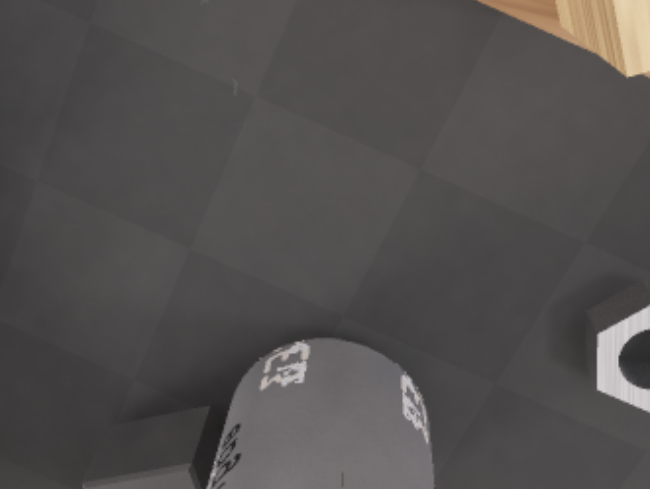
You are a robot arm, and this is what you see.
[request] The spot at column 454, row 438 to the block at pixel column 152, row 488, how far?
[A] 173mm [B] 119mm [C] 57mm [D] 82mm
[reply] D
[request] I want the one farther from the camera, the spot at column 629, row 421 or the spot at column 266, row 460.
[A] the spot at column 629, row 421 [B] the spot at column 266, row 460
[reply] A
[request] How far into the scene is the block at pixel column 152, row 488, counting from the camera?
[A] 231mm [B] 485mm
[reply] A
